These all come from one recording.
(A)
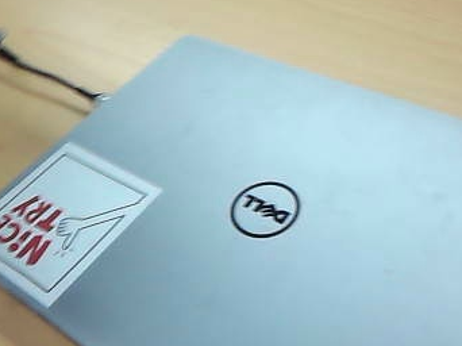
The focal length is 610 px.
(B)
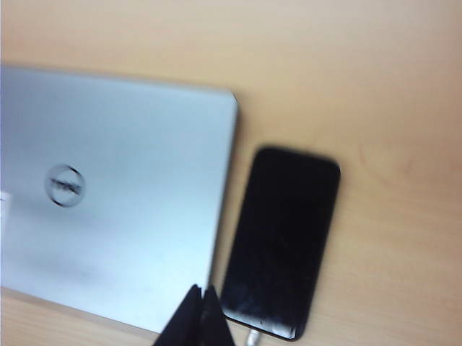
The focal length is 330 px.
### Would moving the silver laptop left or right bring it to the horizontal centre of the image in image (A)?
left

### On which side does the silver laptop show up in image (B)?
left

